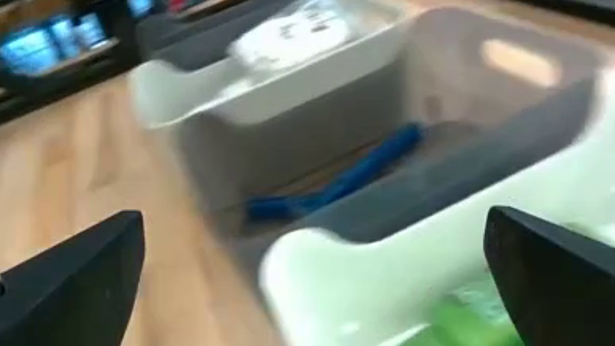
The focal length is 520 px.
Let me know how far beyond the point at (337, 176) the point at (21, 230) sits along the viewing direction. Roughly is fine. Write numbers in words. seven centimetres
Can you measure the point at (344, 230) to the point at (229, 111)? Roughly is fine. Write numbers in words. fourteen centimetres
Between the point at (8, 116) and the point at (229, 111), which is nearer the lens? the point at (229, 111)
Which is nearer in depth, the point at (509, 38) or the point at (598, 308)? the point at (598, 308)
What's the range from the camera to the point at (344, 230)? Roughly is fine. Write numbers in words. twenty-two centimetres
